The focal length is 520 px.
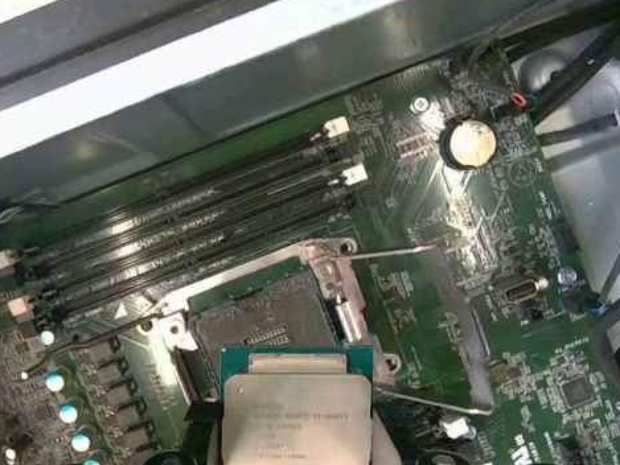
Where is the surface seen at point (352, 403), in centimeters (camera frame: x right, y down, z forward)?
(1.2, 4.8, 14.8)

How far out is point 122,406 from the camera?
0.23 metres

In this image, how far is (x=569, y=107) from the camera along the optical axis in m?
0.26

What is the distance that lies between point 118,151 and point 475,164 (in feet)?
0.49

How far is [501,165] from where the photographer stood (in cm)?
23.9

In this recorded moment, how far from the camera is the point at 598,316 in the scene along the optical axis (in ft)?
0.81

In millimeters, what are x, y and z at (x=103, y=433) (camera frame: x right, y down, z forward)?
(-93, 91, 230)

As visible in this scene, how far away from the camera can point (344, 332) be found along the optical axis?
0.23 m

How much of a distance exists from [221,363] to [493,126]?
6.40 inches

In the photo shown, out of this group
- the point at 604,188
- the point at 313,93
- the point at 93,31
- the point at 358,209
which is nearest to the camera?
the point at 93,31

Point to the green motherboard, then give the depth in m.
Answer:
[439, 229], 0.238 m

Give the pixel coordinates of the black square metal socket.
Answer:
[255, 326]

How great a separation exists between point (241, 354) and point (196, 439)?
0.093ft

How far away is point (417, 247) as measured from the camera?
0.778ft

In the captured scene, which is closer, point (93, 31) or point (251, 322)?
point (93, 31)

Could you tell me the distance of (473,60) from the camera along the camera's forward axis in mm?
212

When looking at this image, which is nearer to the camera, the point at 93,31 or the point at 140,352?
the point at 93,31

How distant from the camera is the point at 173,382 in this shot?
9.08 inches

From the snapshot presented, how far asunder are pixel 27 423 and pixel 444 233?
20.7 cm
